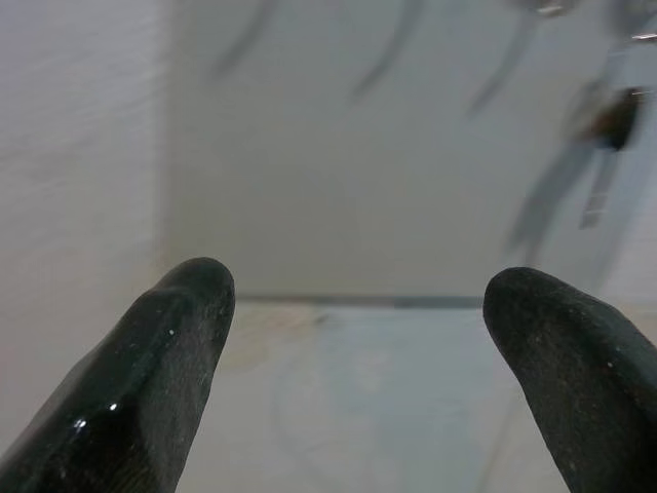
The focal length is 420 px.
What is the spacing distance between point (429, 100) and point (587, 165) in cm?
11.6

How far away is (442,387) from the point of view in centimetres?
31.2

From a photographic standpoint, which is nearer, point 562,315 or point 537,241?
point 562,315

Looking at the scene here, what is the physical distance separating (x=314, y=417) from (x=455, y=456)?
0.143m

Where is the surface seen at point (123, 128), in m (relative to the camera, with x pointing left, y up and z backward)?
(0.094, 0.051, -0.190)

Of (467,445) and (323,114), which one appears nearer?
(323,114)

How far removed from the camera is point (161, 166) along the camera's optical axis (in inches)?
7.88

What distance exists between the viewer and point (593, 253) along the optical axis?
28.8cm

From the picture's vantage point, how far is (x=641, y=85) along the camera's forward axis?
0.238 m

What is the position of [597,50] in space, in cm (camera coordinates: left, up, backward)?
(-14.2, 10.1, -22.3)

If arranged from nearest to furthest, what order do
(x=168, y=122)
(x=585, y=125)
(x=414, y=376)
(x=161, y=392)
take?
(x=161, y=392) → (x=168, y=122) → (x=585, y=125) → (x=414, y=376)

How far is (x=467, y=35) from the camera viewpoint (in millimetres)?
205

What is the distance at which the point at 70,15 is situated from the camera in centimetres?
16.9

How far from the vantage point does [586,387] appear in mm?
67

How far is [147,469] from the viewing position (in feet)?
0.200

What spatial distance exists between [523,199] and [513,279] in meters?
0.180

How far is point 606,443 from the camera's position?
6.4cm

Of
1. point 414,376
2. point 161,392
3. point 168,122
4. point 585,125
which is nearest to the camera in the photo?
point 161,392

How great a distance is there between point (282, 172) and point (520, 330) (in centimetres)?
15.0

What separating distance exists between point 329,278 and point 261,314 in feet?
0.149

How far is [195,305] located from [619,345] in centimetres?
7.1

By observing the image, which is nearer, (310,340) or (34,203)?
(34,203)

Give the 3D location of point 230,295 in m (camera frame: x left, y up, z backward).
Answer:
(0.023, -0.012, -0.098)
